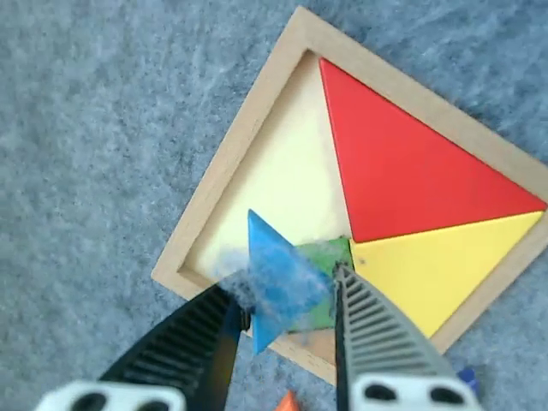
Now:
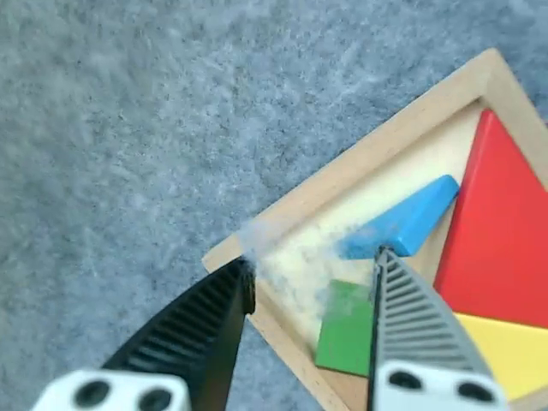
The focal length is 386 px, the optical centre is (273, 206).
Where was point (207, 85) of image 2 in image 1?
[99, 126]
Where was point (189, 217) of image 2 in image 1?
[132, 243]
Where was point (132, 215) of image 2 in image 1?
[87, 259]
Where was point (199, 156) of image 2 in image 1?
[118, 188]
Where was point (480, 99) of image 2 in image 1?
[310, 50]
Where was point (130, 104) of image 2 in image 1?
[48, 165]
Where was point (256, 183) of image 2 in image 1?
[170, 193]
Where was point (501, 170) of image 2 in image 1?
[352, 103]
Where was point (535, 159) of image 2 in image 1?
[377, 82]
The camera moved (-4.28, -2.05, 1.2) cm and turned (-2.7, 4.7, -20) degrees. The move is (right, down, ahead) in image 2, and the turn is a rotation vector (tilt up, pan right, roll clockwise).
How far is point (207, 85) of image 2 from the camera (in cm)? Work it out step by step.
In image 1: (99, 126)
Lens distortion: small
With the camera's turn undone = (99, 126) rotated by (2.7, -4.7, 20) degrees = (101, 40)
Shift in x = 101 - 207 = -106 px
Pixels from centre = 101 - 273 = -172 px
Depth = (focal length * move right - pixels from centre * move ahead) / shift = (386 * (-4.28) - (-172) * 1.2) / (-106) = (-1652.08 - (-206.4)) / (-106) = -1445.68 / (-106) = 13.6 cm
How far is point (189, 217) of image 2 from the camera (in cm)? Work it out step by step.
In image 1: (132, 243)
Lens distortion: small
With the camera's turn undone = (132, 243) rotated by (2.7, -4.7, 20) degrees = (94, 168)
Shift in x = 94 - 189 = -95 px
Pixels from centre = 94 - 273 = -179 px
Depth = (focal length * move right - pixels from centre * move ahead) / shift = (386 * (-4.28) - (-179) * 1.2) / (-95) = (-1652.08 - (-214.8)) / (-95) = -1437.28 / (-95) = 15.1 cm
